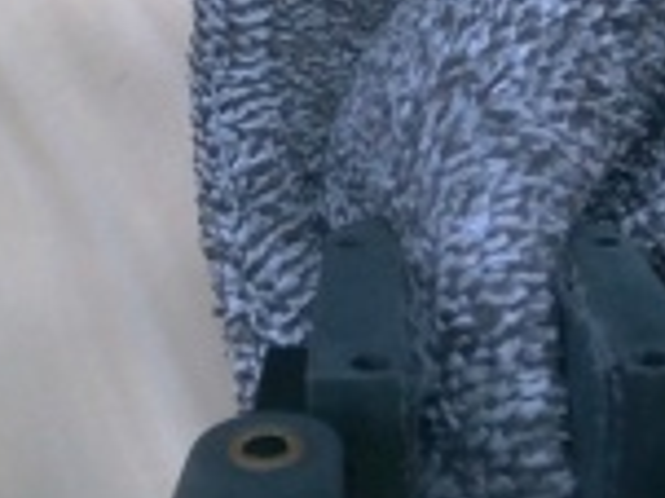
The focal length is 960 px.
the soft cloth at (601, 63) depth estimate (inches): 3.4
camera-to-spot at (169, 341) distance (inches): 8.4
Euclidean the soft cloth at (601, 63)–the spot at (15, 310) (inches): 7.0
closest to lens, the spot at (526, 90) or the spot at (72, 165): spot at (526, 90)
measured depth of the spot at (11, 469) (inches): 8.1
